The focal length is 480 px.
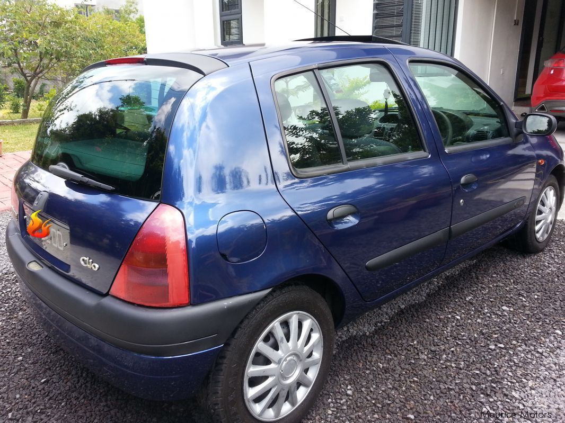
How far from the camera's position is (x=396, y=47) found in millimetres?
2641

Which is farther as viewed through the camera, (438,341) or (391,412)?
(438,341)

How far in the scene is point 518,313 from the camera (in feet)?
9.80

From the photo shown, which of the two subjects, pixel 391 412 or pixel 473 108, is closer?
pixel 391 412

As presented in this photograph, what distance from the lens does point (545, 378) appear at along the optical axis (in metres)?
2.39

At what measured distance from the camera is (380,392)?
7.54 feet

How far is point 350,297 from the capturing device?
2.21 metres

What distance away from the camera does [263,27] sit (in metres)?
10.1

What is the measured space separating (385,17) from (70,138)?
699cm

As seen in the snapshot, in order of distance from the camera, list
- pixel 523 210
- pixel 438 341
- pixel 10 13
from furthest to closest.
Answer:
1. pixel 10 13
2. pixel 523 210
3. pixel 438 341

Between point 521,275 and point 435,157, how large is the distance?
5.04 ft

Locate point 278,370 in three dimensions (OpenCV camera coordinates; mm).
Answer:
(-16, 645, 1938)

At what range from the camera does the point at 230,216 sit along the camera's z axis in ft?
5.61

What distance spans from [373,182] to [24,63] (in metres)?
13.6

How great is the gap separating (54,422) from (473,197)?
244cm

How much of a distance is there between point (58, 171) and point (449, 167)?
6.38 ft

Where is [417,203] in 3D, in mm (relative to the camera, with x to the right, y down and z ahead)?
(674, -42, 2389)

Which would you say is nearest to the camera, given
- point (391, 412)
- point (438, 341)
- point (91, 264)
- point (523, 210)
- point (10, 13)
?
point (91, 264)

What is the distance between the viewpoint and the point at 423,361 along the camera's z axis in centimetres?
253

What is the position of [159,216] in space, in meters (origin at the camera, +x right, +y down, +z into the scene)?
(-0.42, 0.02, 1.65)

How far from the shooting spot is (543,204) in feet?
12.1

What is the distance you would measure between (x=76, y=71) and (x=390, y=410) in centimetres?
1377

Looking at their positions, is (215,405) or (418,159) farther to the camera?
(418,159)
